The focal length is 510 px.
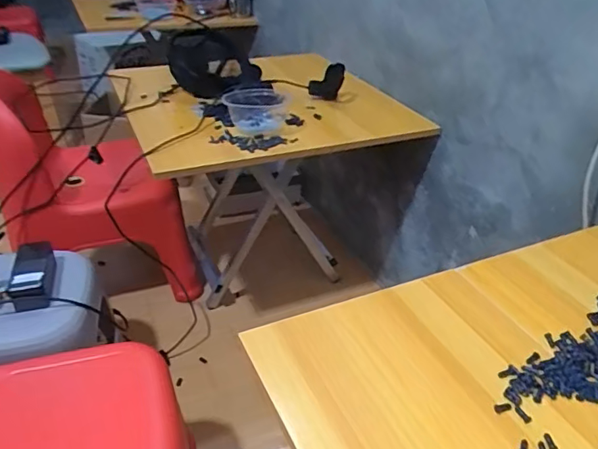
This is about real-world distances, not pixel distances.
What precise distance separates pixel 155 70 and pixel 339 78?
481mm

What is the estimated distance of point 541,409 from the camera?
19.01 inches

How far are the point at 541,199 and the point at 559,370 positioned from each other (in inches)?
17.83

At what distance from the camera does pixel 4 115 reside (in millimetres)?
1001

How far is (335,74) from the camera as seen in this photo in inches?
44.94

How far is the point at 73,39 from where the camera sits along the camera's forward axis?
256.3 cm

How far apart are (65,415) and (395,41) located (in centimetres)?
112.6

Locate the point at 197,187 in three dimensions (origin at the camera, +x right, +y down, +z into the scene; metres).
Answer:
(-0.377, -0.138, 1.876)

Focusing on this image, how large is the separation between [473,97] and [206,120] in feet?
1.788

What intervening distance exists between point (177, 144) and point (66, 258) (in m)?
0.309

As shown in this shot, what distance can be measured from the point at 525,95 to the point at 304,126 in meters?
0.426

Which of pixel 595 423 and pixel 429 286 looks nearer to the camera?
pixel 595 423

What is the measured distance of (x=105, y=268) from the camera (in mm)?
1434

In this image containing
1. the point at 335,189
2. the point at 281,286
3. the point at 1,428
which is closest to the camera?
the point at 1,428

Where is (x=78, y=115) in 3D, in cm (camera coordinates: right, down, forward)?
(-80.8, -39.9, 186.1)

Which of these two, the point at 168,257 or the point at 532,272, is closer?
the point at 532,272

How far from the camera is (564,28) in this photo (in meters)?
0.774

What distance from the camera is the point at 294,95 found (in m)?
1.169

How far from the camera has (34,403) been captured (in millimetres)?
745

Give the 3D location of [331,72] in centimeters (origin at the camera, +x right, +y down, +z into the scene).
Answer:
(7.4, -34.5, 114.8)

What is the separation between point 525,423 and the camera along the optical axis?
46.7cm

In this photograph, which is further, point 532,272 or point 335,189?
point 335,189

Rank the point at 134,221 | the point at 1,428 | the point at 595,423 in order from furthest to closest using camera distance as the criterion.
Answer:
1. the point at 134,221
2. the point at 1,428
3. the point at 595,423
